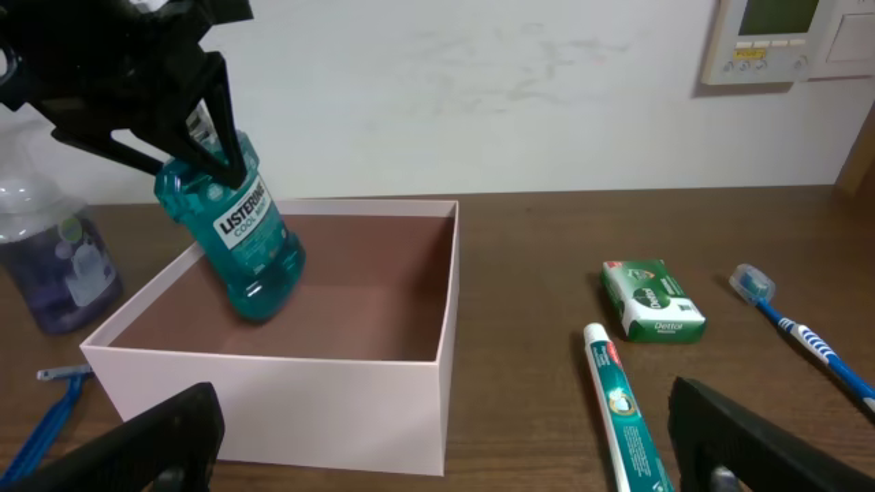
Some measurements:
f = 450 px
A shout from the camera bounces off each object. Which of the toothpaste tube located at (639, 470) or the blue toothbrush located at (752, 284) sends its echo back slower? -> the blue toothbrush
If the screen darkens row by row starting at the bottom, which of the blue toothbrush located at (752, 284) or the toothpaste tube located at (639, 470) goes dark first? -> the toothpaste tube
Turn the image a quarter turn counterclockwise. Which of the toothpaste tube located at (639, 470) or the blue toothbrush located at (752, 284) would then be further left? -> the blue toothbrush
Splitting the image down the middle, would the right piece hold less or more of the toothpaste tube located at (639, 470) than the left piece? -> more
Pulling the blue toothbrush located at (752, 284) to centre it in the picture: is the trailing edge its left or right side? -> right
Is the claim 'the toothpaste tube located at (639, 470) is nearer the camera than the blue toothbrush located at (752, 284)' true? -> yes
